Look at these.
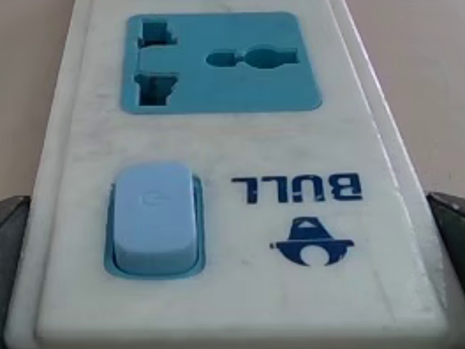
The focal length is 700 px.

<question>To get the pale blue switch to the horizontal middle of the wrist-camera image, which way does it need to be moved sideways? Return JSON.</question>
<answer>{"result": "right"}</answer>
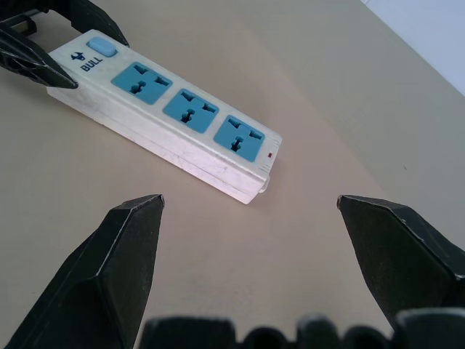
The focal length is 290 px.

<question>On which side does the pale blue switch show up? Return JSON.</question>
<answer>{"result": "left"}</answer>
